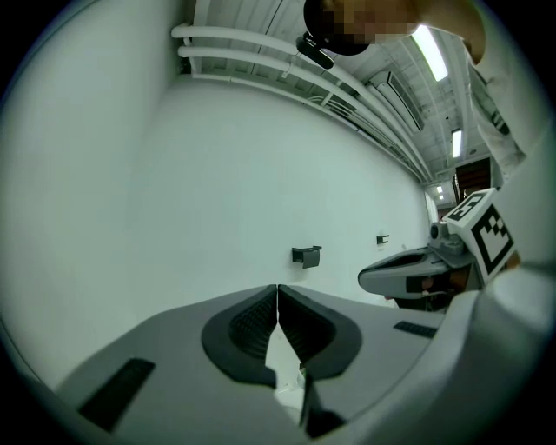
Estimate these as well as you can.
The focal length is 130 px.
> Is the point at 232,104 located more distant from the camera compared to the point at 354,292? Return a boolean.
false
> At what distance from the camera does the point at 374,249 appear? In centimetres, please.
122 cm
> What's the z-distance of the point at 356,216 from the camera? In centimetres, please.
115 cm
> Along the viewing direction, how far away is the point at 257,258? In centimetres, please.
78 cm
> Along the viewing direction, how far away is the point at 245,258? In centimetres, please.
75 cm
